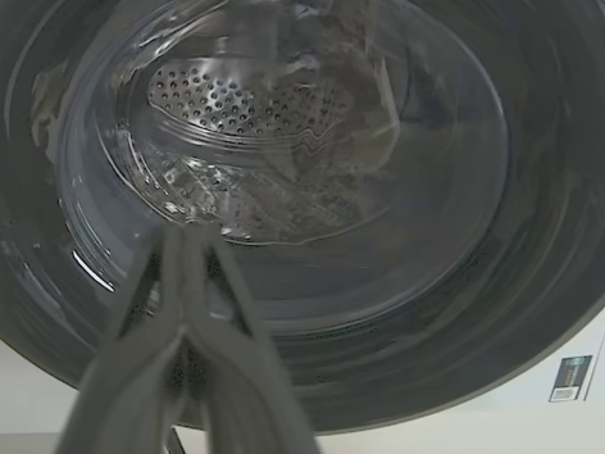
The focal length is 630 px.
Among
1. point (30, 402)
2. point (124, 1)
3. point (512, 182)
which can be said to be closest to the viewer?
point (124, 1)

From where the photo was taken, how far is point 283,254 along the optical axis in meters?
0.519

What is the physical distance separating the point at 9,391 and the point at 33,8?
0.432 meters

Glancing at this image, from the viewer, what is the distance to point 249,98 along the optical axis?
41.5 centimetres

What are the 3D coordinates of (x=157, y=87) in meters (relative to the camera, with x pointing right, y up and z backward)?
(-0.095, 0.090, -0.394)

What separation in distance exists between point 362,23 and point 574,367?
379mm

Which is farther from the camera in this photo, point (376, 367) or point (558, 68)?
point (376, 367)

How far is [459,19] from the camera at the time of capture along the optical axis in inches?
13.92

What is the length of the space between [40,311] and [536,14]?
0.385 metres

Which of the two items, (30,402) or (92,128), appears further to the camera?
(30,402)

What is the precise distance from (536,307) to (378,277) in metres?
0.108

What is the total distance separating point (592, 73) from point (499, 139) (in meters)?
0.068

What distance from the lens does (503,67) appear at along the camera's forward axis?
376mm

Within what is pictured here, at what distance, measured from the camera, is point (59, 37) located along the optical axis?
0.330 metres

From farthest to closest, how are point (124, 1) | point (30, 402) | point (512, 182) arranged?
point (30, 402), point (512, 182), point (124, 1)

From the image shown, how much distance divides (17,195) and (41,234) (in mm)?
38

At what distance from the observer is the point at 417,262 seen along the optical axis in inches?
19.47

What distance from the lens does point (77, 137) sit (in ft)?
1.307

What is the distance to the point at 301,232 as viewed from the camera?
0.507 metres

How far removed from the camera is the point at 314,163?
461 millimetres

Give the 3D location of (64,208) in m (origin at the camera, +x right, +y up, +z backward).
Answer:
(-0.170, 0.012, -0.428)

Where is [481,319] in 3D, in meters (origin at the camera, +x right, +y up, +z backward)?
(0.125, -0.066, -0.493)

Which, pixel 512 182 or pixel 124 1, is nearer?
pixel 124 1
